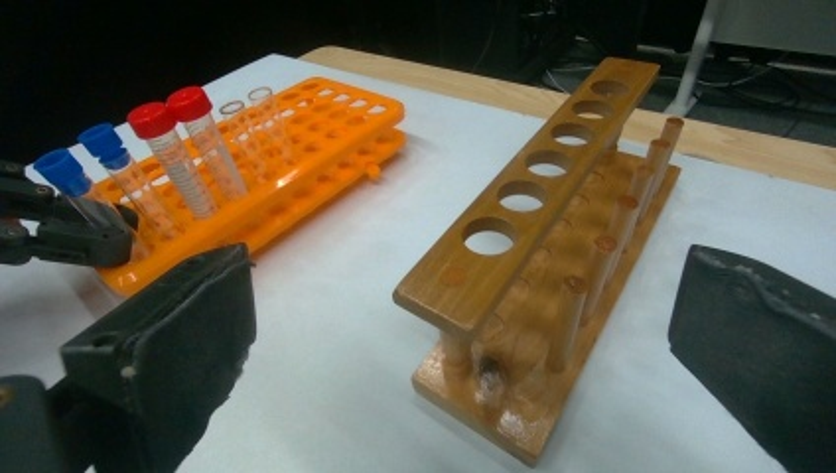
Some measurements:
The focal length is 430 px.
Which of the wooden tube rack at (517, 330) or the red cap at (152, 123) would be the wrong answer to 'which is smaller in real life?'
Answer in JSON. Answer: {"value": "the wooden tube rack"}
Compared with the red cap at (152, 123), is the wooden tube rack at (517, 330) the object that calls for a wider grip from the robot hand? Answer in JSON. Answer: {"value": "yes"}
